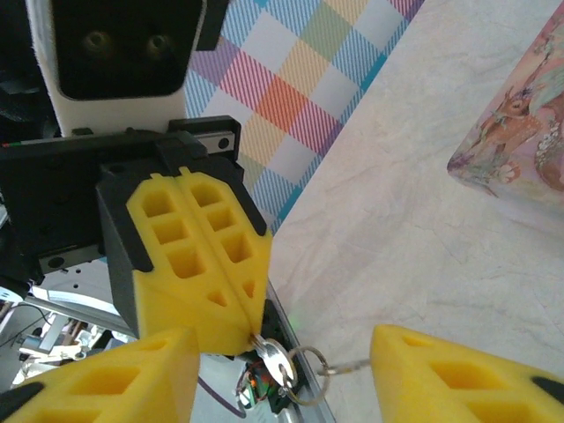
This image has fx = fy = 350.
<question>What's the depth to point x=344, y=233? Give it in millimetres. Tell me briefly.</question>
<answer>It's about 535 mm away.</answer>
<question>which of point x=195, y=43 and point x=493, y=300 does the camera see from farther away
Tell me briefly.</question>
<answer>That would be point x=493, y=300.</answer>
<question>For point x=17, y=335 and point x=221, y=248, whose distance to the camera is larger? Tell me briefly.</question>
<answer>That's point x=17, y=335.</answer>
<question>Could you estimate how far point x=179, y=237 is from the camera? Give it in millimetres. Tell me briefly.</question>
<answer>Approximately 118 mm.</answer>
